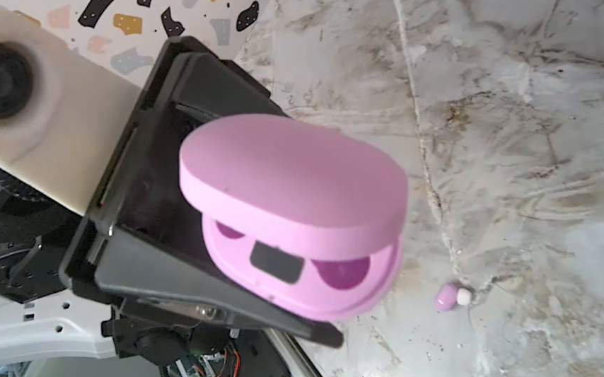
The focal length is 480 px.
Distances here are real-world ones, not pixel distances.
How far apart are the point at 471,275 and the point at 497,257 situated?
24 millimetres

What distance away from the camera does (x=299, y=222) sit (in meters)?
0.103

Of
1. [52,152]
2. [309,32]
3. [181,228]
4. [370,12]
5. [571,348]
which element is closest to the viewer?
[52,152]

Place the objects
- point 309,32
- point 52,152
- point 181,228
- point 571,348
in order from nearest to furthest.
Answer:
1. point 52,152
2. point 181,228
3. point 571,348
4. point 309,32

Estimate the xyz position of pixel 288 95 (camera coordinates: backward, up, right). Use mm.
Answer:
(-571, 105, -20)

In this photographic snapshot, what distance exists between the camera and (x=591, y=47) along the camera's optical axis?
38.5cm

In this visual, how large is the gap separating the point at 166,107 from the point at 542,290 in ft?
1.011

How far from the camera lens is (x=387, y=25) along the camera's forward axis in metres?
0.509

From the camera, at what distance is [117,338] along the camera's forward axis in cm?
40.7

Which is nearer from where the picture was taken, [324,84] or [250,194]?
[250,194]

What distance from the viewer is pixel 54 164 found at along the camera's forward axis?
150 mm

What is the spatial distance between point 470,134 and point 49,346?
394mm

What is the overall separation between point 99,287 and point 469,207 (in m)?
0.325

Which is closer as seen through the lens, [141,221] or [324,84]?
[141,221]

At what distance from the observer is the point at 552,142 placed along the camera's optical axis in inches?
15.08

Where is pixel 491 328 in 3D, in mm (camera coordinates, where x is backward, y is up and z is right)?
(-373, -97, 139)

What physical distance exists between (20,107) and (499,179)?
0.364 m

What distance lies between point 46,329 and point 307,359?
23.4 cm

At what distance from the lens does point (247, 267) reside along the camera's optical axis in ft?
0.426

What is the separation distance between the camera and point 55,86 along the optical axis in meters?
0.124

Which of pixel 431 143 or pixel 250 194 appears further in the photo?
pixel 431 143

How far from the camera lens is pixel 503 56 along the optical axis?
16.70 inches

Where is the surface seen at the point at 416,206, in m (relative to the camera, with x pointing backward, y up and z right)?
(-0.434, -0.014, 0.099)
